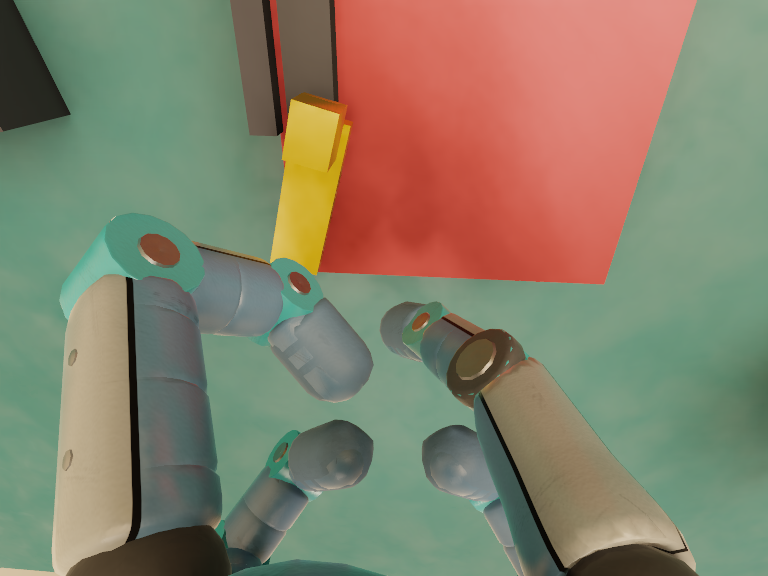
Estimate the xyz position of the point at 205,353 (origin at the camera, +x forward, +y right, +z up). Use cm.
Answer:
(24.9, -10.4, -3.8)

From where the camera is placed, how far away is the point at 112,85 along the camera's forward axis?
0.17 metres

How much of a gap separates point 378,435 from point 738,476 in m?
0.23

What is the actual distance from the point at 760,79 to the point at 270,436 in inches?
11.97

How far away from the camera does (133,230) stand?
62 mm

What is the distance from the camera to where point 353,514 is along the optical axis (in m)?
0.32

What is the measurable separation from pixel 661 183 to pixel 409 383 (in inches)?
6.25

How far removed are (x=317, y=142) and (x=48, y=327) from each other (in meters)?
0.23

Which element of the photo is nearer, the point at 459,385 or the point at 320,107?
the point at 459,385

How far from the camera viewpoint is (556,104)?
0.392 feet

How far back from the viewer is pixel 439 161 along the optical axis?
13.0 centimetres

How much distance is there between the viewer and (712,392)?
9.34 inches

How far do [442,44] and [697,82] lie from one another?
0.370 feet

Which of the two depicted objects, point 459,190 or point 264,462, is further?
point 264,462

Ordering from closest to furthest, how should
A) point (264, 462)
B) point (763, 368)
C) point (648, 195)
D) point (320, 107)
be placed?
1. point (320, 107)
2. point (648, 195)
3. point (763, 368)
4. point (264, 462)

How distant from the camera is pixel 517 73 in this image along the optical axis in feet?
0.38

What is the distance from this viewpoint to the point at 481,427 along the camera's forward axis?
6.6 centimetres

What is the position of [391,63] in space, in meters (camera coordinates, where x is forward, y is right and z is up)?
(0.117, 0.002, 0.061)

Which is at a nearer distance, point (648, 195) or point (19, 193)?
point (648, 195)

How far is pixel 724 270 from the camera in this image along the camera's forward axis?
0.653 ft

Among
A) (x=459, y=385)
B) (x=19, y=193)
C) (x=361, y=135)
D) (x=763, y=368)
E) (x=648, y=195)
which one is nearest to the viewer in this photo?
(x=459, y=385)

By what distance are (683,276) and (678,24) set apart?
13.1cm

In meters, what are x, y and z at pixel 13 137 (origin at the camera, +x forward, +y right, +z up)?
(0.190, -0.164, 0.067)
